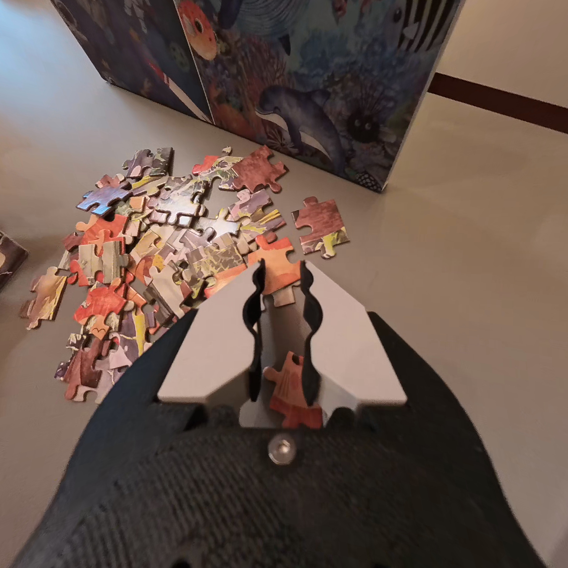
Seen from the camera, pixel (434, 253) lies at a depth of 5.9 inches.
Of the two, pixel (119, 52) and pixel (333, 236), the farther is pixel (119, 52).
The distance between the lens and pixel (54, 255) is 7.6 inches.
